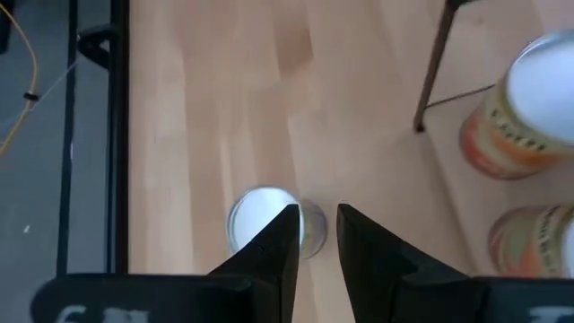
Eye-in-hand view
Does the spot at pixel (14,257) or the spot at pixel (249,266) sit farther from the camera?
The spot at pixel (14,257).
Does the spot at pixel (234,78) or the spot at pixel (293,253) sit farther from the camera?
The spot at pixel (234,78).
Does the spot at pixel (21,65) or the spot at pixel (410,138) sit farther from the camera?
The spot at pixel (21,65).
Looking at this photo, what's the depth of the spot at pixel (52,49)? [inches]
77.5 inches.
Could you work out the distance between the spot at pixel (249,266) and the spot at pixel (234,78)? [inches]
14.4 inches.
